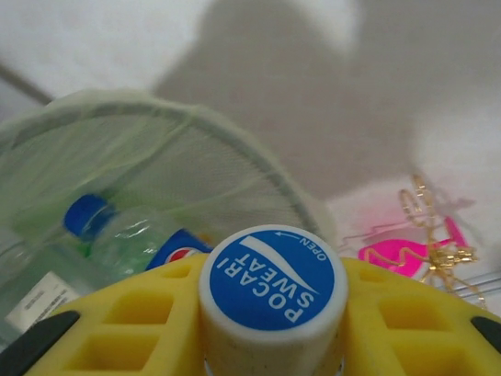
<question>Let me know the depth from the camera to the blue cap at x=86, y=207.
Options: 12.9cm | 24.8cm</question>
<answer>24.8cm</answer>
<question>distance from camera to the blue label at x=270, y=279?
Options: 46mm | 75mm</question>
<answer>75mm</answer>
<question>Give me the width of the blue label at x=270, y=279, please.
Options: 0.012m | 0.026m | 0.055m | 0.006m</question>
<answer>0.026m</answer>
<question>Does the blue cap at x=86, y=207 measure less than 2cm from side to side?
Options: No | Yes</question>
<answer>No</answer>
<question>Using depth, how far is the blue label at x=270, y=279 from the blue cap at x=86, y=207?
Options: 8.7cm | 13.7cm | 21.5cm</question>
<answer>21.5cm</answer>
